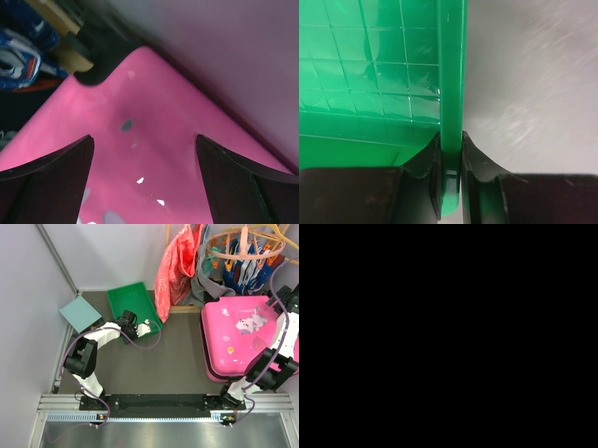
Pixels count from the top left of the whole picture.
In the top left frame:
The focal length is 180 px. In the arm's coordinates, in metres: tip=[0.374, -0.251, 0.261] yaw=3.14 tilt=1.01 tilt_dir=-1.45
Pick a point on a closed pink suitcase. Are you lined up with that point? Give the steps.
Closed pink suitcase: pixel (154, 117)
Where the gripper would land if lowered straight down: (151, 138)
Offset right in the image: about 0.003 m
Offset up in the image: about 0.020 m
Image right, in the arm's axes = (cos(yaw), sin(yaw)) = (cos(3.14), sin(3.14)) = (-1.000, 0.002)
Image up, in the arm's axes = (-sin(yaw), cos(yaw)) = (-0.002, -1.000)
Move = offset right * image right + offset up * image up = 0.003 * (-1.000, 0.002) + 0.020 * (-0.002, -1.000) = (-0.003, -0.020) m
Target = tip + move = (0.374, -0.251) + (-0.003, -0.020) = (0.371, -0.271) m
Distance to move = sqrt((-0.003)^2 + (-0.020)^2) = 0.02022 m
Lined up (within 0.02 m)? 0.02022 >= 0.02, so no
